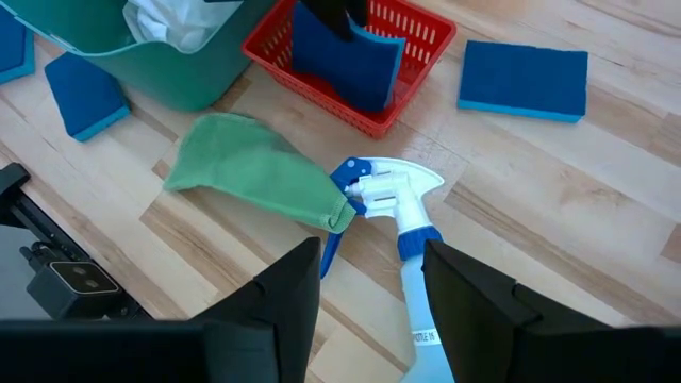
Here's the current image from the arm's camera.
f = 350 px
> How far are you from the blue trigger near <353, 170>? Measure from the fingertips.
(1) 362 millimeters
(2) 169 millimeters
2
